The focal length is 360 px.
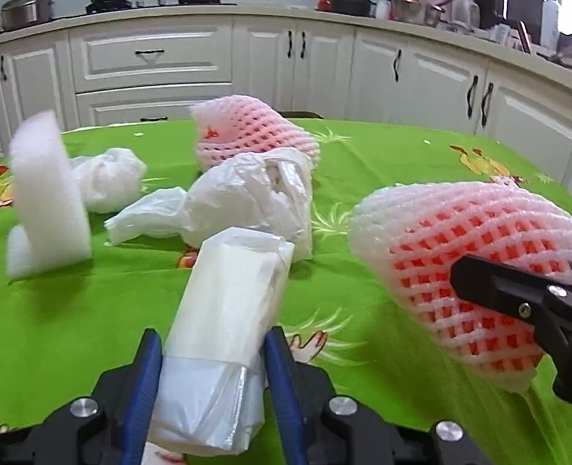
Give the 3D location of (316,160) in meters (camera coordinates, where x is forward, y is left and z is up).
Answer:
(0.315, -0.028, 0.063)

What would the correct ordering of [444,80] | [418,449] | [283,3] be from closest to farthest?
[418,449], [444,80], [283,3]

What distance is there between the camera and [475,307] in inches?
5.28

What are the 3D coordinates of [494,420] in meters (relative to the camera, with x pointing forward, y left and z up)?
(0.151, -0.116, -0.094)

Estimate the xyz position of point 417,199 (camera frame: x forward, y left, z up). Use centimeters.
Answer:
(15.3, -5.8, 1.5)

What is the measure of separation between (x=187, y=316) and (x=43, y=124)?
14.9 centimetres

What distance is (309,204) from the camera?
225mm

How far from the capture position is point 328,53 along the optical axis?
5.197 feet

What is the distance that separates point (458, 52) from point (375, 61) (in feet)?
1.804

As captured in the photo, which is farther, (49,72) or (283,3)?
(283,3)

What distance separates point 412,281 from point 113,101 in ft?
5.461

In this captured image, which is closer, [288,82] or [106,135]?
[106,135]

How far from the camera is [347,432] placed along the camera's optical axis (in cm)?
7.3

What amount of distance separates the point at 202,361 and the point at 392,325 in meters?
0.130

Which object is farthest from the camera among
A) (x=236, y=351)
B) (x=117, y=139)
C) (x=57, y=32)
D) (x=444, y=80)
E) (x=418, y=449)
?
(x=57, y=32)

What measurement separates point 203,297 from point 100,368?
7.6cm

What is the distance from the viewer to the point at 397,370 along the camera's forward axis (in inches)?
6.88

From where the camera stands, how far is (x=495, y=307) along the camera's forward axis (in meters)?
0.119

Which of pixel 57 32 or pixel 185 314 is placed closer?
pixel 185 314

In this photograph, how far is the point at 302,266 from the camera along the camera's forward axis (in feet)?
0.765

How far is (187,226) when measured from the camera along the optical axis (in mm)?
219

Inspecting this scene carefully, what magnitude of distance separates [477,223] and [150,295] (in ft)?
0.567

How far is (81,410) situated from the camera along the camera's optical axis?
2.61 inches
